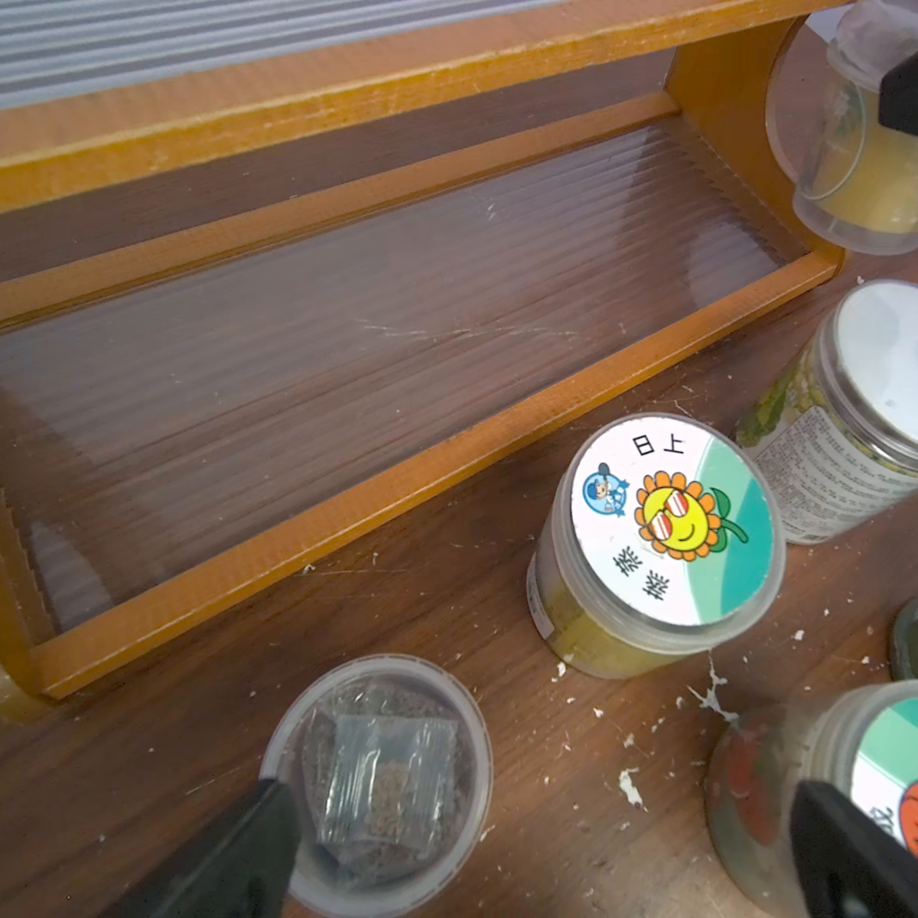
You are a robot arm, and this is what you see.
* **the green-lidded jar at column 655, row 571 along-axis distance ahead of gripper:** 8.3 cm
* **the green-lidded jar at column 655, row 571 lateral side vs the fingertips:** Right
